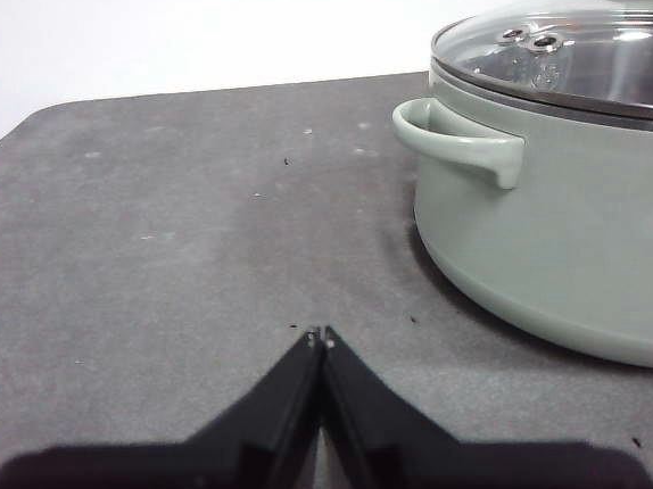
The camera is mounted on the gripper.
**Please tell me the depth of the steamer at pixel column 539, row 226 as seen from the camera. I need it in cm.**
Estimated at 23.8 cm.

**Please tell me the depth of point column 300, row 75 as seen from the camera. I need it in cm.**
Estimated at 75.5 cm.

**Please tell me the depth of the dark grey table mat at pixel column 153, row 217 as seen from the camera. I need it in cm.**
Estimated at 43.2 cm.

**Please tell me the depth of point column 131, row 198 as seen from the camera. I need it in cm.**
Estimated at 46.4 cm.

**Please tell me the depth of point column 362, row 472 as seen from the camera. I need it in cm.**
Estimated at 7.7 cm.

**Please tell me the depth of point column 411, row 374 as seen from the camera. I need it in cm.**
Estimated at 27.6 cm.

